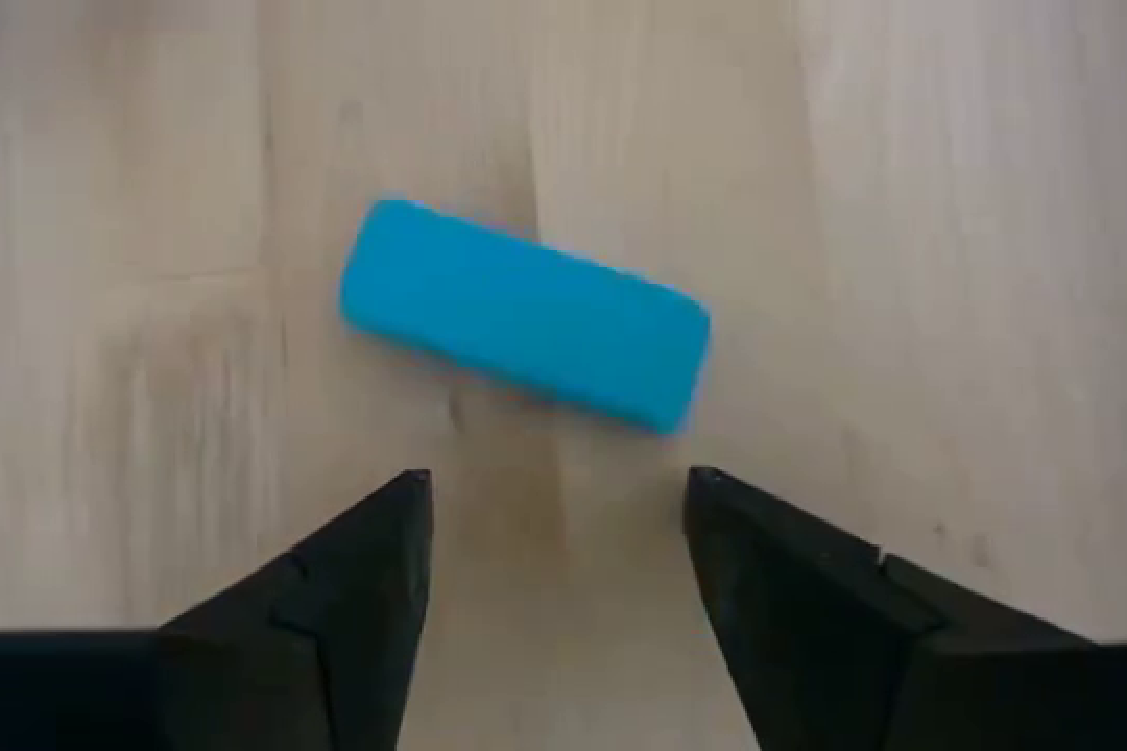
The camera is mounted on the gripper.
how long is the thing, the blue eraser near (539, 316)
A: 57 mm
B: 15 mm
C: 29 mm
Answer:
A
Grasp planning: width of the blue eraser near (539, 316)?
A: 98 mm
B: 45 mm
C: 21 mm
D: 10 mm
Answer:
C
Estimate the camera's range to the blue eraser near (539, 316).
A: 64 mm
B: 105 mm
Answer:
B
